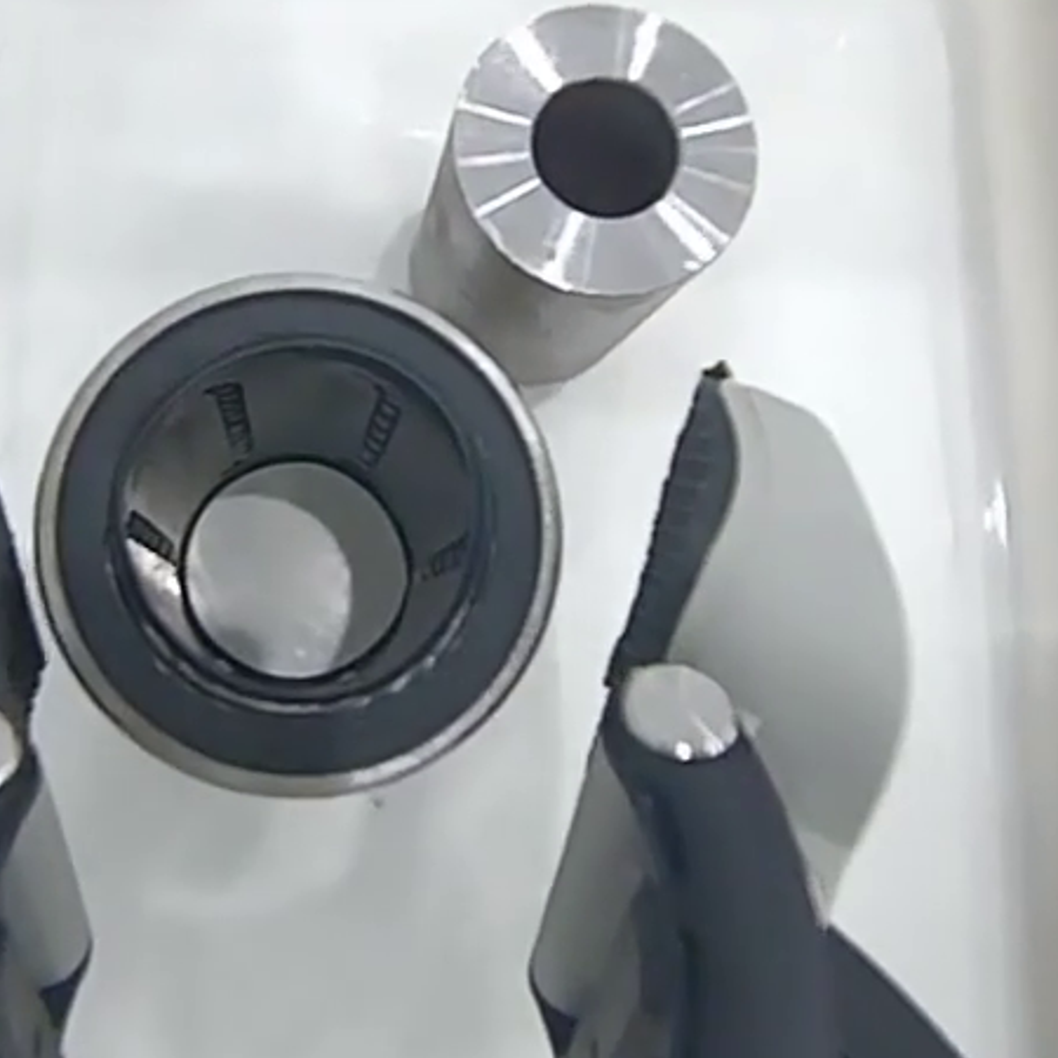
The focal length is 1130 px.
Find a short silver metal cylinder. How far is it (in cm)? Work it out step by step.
Pixel: (607, 193)
Opposite edges: (461, 92), (692, 276)
Apparent span = sqrt((692 - 461)^2 + (276 - 92)^2) = 295 px
Real span ≈ 3.6 cm
Distance = focal length * real span / apparent span = 1130 * 3.6 / 295 = 13.8 cm
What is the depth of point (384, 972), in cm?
16.7
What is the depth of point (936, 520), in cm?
18.2
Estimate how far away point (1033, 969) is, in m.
0.169
